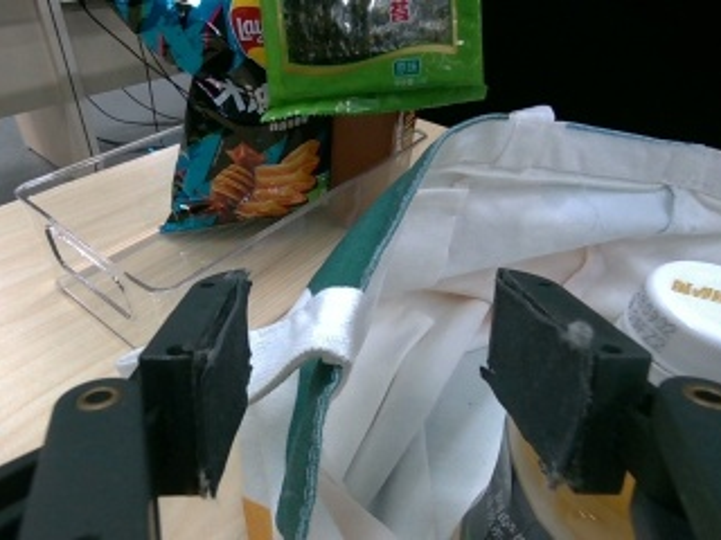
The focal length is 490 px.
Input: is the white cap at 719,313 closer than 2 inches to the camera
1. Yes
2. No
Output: 2
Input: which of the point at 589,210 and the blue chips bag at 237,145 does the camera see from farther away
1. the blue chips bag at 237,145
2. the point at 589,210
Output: 1
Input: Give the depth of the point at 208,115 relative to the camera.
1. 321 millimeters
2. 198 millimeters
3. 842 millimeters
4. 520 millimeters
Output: 1
